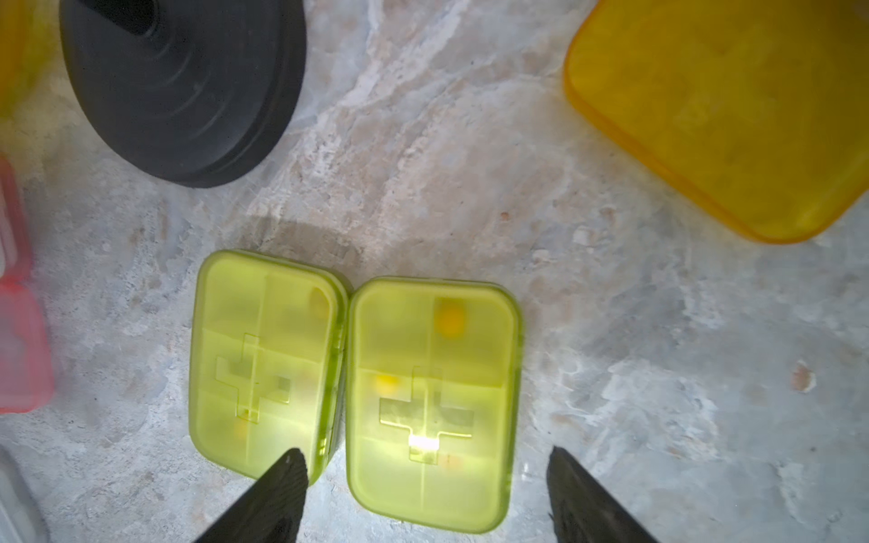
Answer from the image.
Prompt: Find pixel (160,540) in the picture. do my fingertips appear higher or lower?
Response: higher

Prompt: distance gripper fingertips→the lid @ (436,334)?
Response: 4.2 centimeters

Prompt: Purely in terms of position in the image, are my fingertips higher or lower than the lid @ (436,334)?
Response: lower

